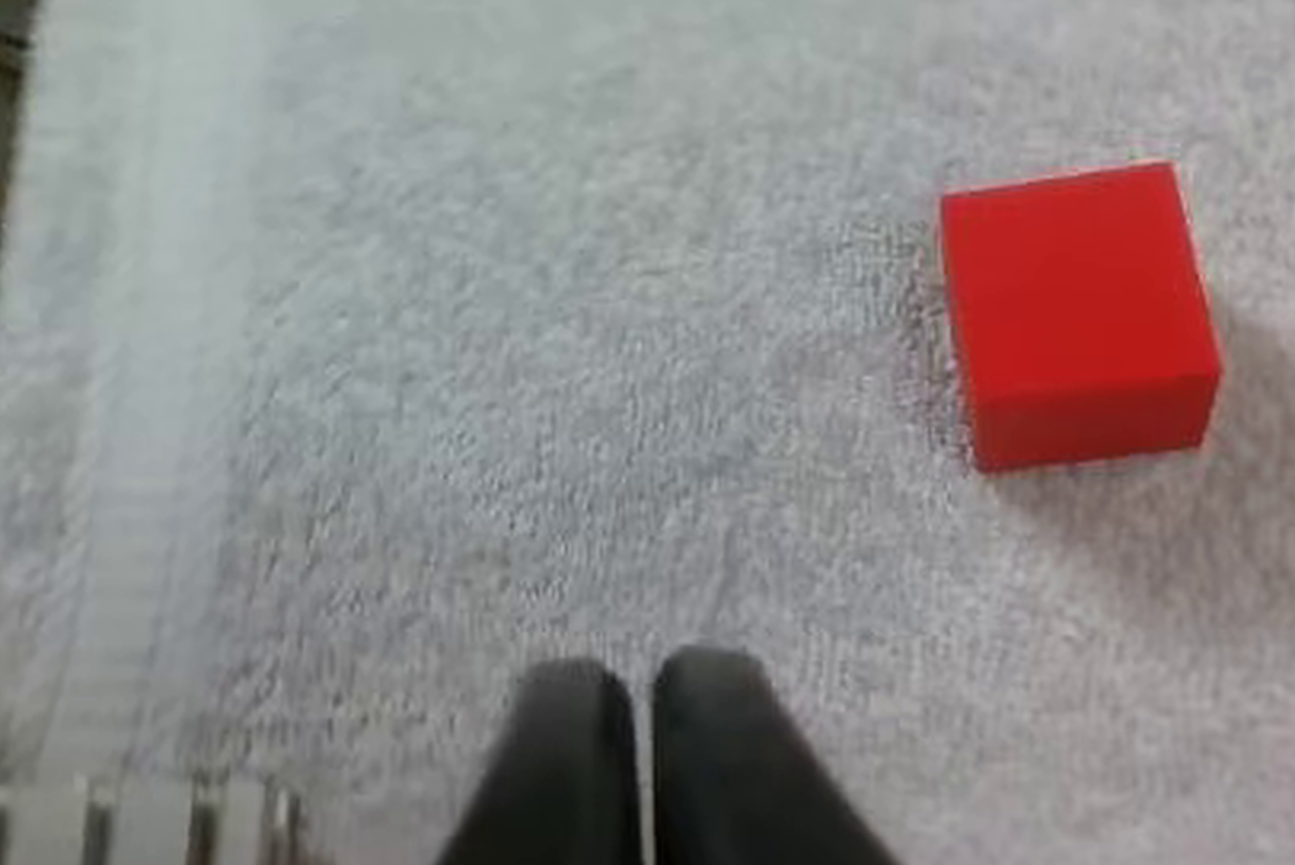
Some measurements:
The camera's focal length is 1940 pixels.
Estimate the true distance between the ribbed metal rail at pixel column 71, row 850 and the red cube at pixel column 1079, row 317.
That's roughly 0.19 meters.
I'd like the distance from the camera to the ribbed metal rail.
0.33 meters from the camera.
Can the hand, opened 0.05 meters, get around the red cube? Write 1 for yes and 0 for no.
1
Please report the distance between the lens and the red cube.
It's 0.31 meters away.
